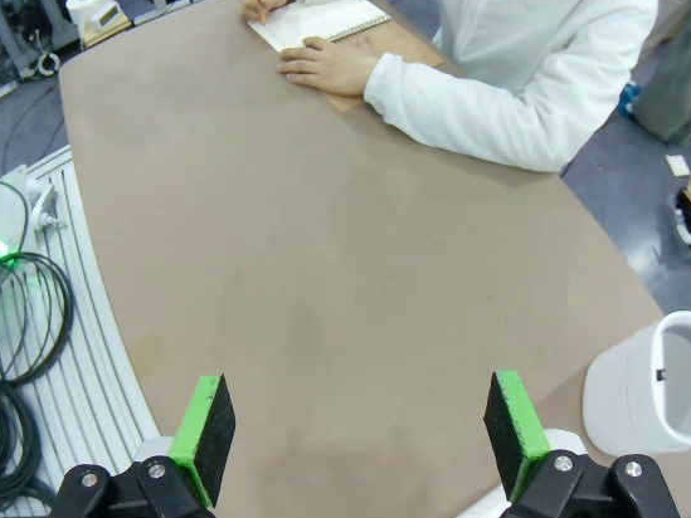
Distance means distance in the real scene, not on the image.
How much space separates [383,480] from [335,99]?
1.637 ft

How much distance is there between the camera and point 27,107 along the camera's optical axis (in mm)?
1794

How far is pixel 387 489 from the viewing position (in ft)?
1.36

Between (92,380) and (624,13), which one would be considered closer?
(624,13)

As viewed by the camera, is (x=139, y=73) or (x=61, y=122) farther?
(x=61, y=122)

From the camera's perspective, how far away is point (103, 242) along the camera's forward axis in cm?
52.5

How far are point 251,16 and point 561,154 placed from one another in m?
0.54

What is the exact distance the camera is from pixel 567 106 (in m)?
0.51

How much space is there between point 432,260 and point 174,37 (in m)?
0.59

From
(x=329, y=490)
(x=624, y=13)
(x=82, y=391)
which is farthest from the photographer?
(x=82, y=391)

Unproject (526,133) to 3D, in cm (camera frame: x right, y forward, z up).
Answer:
(22.8, 53.4, 15.9)

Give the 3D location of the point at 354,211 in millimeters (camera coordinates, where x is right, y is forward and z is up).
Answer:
(10, 552, 57)

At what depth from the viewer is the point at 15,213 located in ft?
2.17

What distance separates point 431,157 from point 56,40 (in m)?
2.28

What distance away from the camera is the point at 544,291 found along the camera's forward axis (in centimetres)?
51.3

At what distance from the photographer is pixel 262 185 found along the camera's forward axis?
56.5 centimetres

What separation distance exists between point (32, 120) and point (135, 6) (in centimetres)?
90.8

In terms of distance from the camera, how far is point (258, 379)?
18.19 inches

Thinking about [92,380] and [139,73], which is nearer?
[92,380]

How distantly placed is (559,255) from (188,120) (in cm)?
53.8

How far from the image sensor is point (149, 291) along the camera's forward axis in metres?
0.50

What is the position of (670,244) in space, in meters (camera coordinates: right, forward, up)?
(1.346, 1.568, 0.058)

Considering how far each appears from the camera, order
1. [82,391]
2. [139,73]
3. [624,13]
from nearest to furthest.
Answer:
[624,13]
[82,391]
[139,73]
